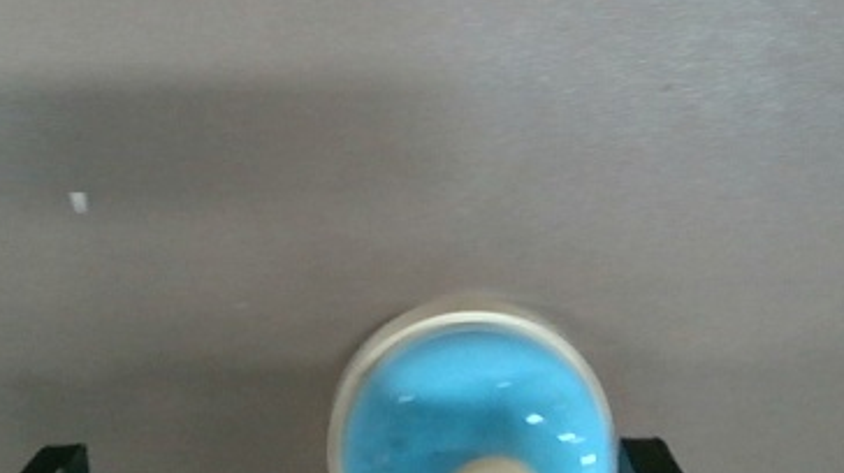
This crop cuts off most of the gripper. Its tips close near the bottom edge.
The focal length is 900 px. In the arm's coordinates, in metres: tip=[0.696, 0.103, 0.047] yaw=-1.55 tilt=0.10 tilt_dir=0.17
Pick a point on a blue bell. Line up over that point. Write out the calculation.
Blue bell: pixel (471, 453)
Going straight down, the gripper lands at: (362, 412)
Gap right in the picture: about 0.022 m
Gap up in the picture: about -0.005 m
Picture right, in the arm's axes = (cos(yaw), sin(yaw)) = (cos(-1.55), sin(-1.55)) = (0.021, -1.000)
Picture up, in the arm's axes = (-sin(yaw), cos(yaw)) = (1.000, 0.021)
Move = gap right * picture right + gap up * picture up = 0.022 * (0.021, -1.000) + (-0.005) * (1.000, 0.021) = (-0.005, -0.022) m
Target = tip + move = (0.696, 0.103) + (-0.005, -0.022) = (0.691, 0.081) m
Distance to move = sqrt((-0.005)^2 + (-0.022)^2) = 0.023 m
Lined up already (within 0.02 m)? 0.023 >= 0.02, so no
